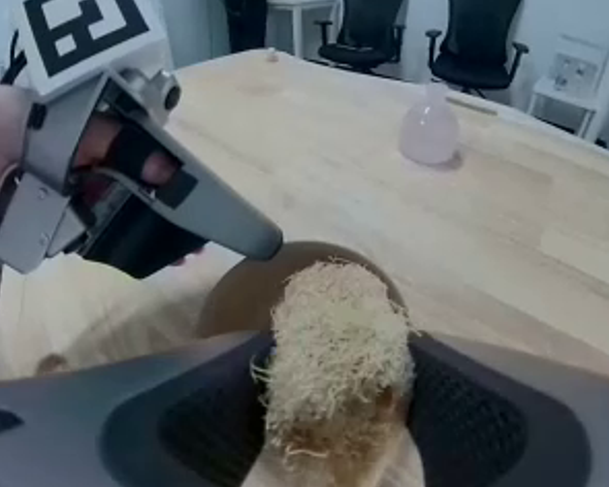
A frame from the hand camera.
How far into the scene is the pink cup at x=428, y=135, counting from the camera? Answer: Approx. 34.1 centimeters
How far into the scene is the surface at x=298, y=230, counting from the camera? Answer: Approx. 29.7 centimeters
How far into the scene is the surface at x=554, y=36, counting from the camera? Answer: Approx. 135.9 centimeters
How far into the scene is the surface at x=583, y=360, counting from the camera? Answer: Approx. 17.5 centimeters
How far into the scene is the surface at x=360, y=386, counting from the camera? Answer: Approx. 8.1 centimeters
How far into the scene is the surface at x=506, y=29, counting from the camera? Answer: Approx. 148.2 centimeters
